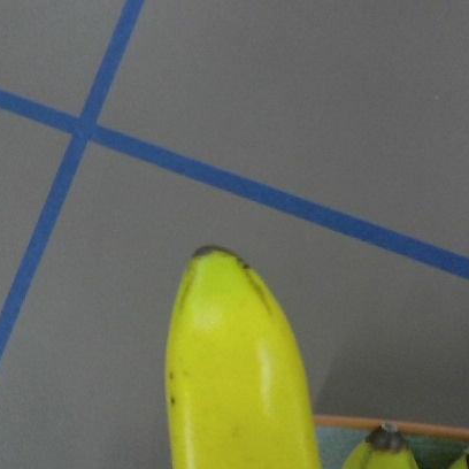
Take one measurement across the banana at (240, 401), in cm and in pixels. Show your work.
Real size: about 3.6 cm
Opposite edges: (167, 408), (309, 395)
Size in pixels = sqrt((309 - 167)^2 + (408 - 395)^2) = 143 px
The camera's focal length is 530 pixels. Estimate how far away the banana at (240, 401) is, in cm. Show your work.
Depth = focal length * real size / size in pixels = 530 * 3.6 / 143 = 13.3 cm
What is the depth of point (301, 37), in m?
0.278
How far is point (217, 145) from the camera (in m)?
0.283
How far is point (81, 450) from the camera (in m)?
0.290
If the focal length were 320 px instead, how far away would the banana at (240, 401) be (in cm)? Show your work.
Depth = focal length * real size / size in pixels = 320 * 3.6 / 143 = 8.1 cm
